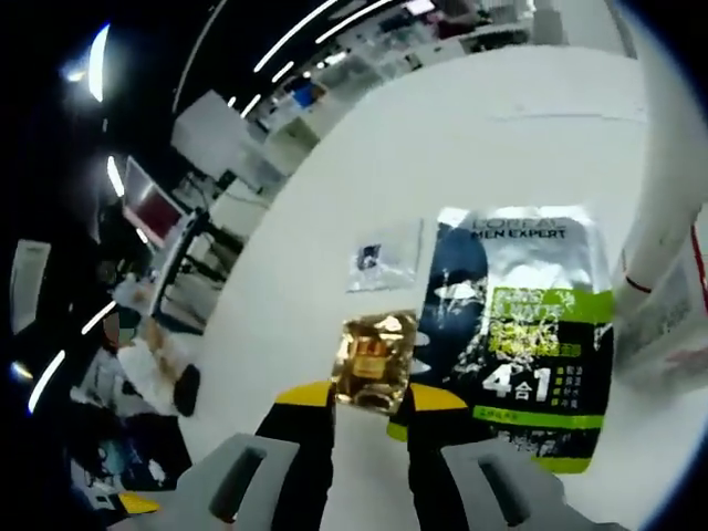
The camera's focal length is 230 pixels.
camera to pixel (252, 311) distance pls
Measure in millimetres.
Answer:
Looks like 274 mm.
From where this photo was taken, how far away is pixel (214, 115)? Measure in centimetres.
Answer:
Close to 266.2 cm.
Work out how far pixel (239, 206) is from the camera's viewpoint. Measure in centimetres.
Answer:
Depth: 160.8 cm.
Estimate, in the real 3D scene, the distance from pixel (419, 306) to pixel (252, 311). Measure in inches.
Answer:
Around 8.8 in.
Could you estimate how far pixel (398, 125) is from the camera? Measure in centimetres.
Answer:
Around 32.4 cm.
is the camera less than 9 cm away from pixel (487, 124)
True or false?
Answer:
false
